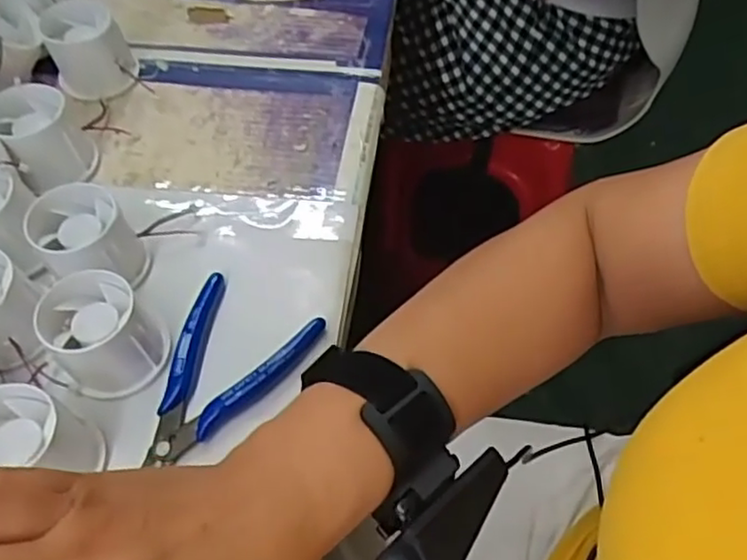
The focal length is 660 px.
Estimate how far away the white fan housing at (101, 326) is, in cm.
36.2
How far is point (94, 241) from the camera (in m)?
0.370
